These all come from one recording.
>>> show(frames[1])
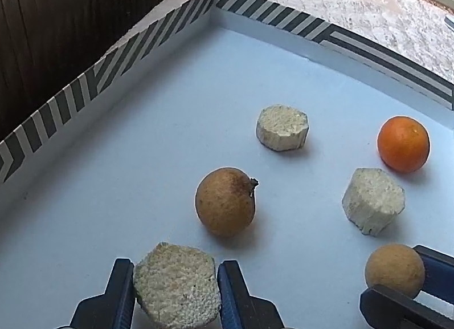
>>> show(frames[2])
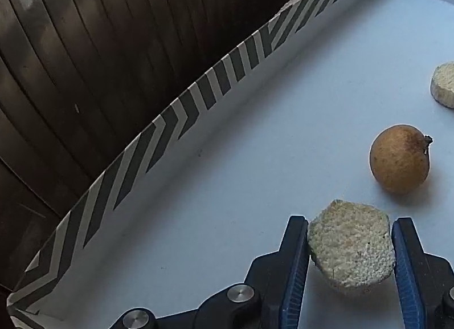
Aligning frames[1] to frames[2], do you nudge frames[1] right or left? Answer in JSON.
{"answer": "right"}
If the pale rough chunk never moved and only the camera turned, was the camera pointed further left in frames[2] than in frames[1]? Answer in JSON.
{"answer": "yes"}
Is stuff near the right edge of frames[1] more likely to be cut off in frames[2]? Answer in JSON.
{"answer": "yes"}
